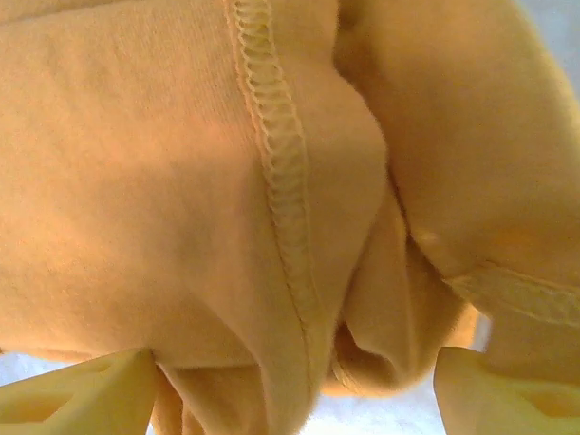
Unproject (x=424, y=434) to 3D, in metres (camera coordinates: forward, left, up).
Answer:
(0.115, -0.043, -0.069)

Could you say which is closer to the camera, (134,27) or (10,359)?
(134,27)

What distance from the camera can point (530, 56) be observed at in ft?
0.215

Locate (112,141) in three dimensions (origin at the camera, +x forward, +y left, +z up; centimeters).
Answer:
(7.6, 3.6, 1.6)

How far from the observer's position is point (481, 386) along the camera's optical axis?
0.221ft

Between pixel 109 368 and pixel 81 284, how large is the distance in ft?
0.077

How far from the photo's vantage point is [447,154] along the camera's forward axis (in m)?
0.073

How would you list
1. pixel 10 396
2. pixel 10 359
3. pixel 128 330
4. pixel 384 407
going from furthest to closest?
pixel 10 359 → pixel 384 407 → pixel 128 330 → pixel 10 396

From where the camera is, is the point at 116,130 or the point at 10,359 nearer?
the point at 116,130

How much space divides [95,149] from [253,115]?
36 mm

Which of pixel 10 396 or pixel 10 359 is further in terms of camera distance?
pixel 10 359

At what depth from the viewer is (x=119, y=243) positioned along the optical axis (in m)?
0.081

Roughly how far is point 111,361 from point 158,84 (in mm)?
57

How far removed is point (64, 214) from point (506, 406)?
0.095 m

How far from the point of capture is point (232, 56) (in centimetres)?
6.8

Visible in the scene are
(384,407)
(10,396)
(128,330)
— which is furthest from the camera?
(384,407)

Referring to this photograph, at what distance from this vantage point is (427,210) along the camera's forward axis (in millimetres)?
77

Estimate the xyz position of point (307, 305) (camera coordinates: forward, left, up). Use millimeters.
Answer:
(75, -3, -18)

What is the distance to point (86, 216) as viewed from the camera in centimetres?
8.1

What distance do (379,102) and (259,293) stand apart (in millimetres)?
47

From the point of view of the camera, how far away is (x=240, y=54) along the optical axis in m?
0.068

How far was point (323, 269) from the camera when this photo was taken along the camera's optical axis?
0.246 feet
